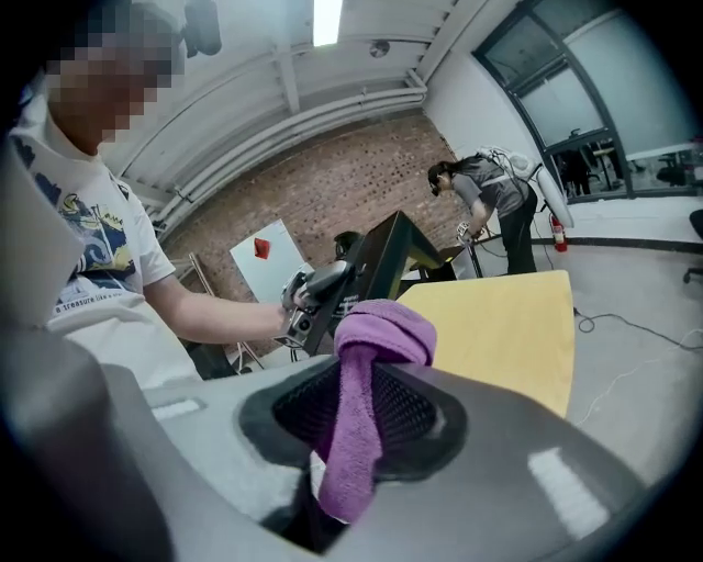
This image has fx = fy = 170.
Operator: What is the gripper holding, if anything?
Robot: A purple cloth
Operator: The point at column 334, row 193 is it farther from camera than the cloth at column 378, row 328?
Robot: Yes.
Operator: What's the spatial distance between the point at column 285, row 299 and the point at column 495, row 239? No need to be exact. Answer in a sentence.
Robot: Taking depth into account, the point at column 285, row 299 and the point at column 495, row 239 are 1.9 meters apart.
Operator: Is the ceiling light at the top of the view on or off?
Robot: The ceiling light is on.
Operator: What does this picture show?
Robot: A fisheye view from a gripper holding a purple cloth in a room with a brick wall, where one person stands close by on the left and another bends over in the background.
Operator: Say how far the cloth at column 378, row 328 is from the point at column 223, row 289. No need to be exact. Answer in a sentence.
Robot: As the crow flies, the cloth at column 378, row 328 to the point at column 223, row 289 is 2.4 meters.
